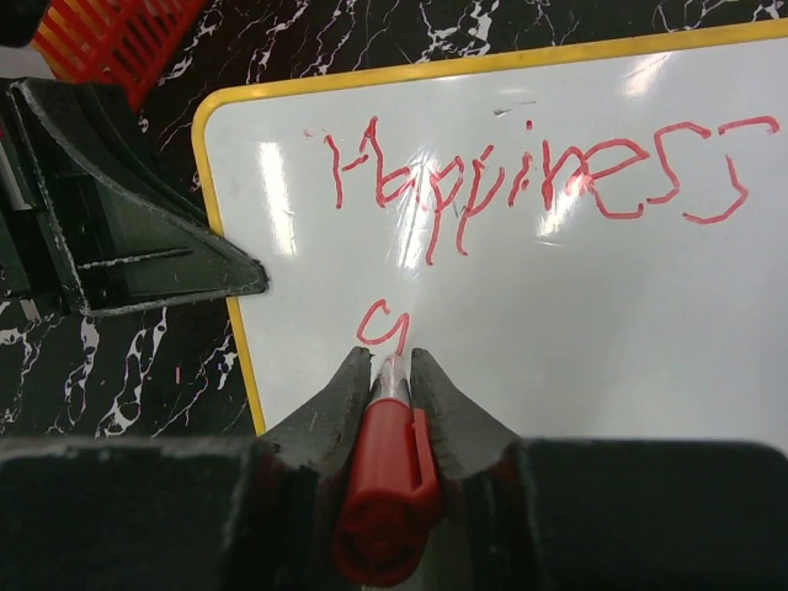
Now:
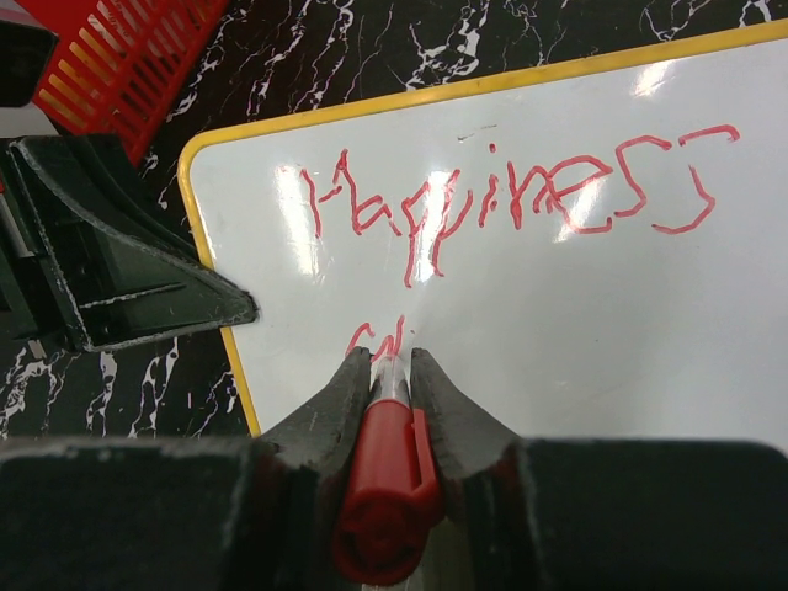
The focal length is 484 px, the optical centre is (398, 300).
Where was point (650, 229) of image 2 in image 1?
[681, 218]
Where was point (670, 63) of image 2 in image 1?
[714, 49]
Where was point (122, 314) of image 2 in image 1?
[122, 278]
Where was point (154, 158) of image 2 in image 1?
[144, 122]
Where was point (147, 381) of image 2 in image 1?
[132, 353]
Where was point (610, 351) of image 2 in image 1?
[629, 339]
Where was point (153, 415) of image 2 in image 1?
[138, 389]
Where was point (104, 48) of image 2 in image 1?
[97, 1]
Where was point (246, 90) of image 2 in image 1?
[246, 58]
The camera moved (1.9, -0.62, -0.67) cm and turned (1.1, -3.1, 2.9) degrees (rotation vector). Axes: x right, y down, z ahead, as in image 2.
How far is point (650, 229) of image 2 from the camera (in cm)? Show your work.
Same point in image 1: (681, 218)
Lens distortion: small
Without the rotation = (681, 218) rotated by (-1.1, 3.1, -2.9) degrees = (712, 210)
Disparity in x = 712 - 650 = 62 px
Pixels from centre = 712 - 398 = 314 px
Depth = (focal length * move right - pixels from centre * move ahead) / disparity = (484 * 1.9 - 314 * (-0.67)) / 62 = (919.6 - (-210.38)) / 62 = 1129.98 / 62 = 18.2 cm
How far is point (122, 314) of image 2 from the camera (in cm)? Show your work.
Same point in image 1: (122, 278)
Lens distortion: small
Without the rotation = (122, 278) rotated by (-1.1, 3.1, -2.9) degrees = (155, 301)
Disparity in x = 155 - 122 = 33 px
Pixels from centre = 155 - 398 = -243 px
Depth = (focal length * move right - pixels from centre * move ahead) / disparity = (484 * 1.9 - (-243) * (-0.67)) / 33 = (919.6 - 162.81) / 33 = 756.79 / 33 = 22.9 cm
